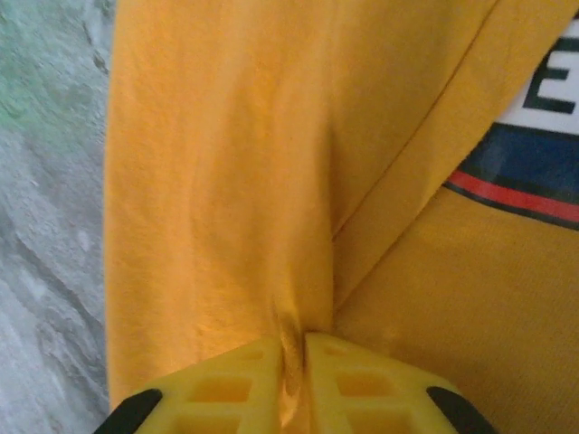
Operator: Give me the direct distance from the orange shirt at (209, 181) to the spot at (19, 230).
Robot: Roughly 0.181 metres in a straight line.
Operator: I need the actual distance from the spot at (144, 280) to the spot at (128, 165), not the on-screen one.
Robot: That's roughly 0.045 metres.
Operator: How far off is the orange shirt at (209, 181) from whoever took this picture?
Robot: Looks like 0.104 metres.
Operator: Report the depth value at the spot at (19, 230).
Robot: 0.214 metres, roughly.
Operator: Estimate the camera's range to the spot at (319, 170).
Robot: Approximately 0.083 metres.
Operator: Given the spot at (144, 280) and the spot at (563, 353), return the one closer to the camera.
Robot: The spot at (563, 353).
Operator: Guess how far the spot at (338, 94) is from the lens.
Robot: The depth is 0.078 metres.
